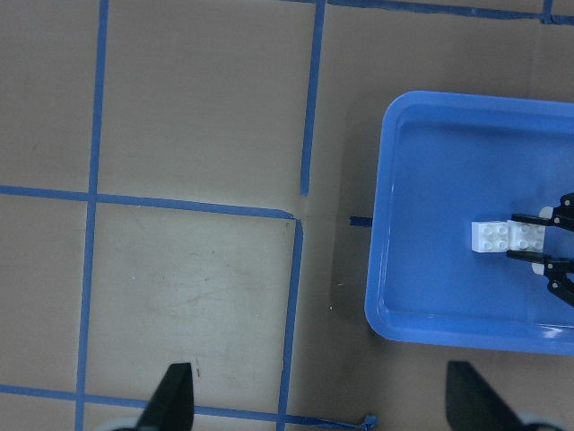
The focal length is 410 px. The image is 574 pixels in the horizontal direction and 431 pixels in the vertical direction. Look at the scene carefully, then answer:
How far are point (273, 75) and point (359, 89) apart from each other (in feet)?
0.32

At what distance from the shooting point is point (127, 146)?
47.4 centimetres

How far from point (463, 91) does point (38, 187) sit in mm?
496

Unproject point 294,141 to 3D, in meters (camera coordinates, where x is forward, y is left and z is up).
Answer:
(0.468, -0.004, 0.083)

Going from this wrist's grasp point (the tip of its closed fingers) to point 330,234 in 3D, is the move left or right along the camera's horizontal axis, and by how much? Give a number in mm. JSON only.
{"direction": "right", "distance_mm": 33}

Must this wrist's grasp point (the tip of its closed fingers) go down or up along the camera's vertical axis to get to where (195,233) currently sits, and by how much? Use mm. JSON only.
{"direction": "up", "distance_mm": 36}

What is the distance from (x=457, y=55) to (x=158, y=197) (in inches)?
14.64

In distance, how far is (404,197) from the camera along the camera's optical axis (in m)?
0.47

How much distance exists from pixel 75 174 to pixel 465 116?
44.3cm

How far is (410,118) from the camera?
458 millimetres

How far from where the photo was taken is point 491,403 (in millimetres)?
116

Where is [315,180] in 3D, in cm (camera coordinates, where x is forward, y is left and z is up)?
(47.0, -2.8, 3.9)

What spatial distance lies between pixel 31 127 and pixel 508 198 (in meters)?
0.55

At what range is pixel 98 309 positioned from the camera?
48.7cm

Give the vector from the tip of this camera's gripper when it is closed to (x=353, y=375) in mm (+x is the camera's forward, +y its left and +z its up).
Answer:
(323, -61, -129)

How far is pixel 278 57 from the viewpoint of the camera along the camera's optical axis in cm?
46.3

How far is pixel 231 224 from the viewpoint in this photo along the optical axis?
476mm

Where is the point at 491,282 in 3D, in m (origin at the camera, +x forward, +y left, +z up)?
(0.470, -0.228, -0.077)

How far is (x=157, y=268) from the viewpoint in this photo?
1.582 ft

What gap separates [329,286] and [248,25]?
1.010 ft

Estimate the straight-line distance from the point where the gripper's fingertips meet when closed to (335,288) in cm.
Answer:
32.0

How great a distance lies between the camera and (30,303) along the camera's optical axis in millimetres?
489
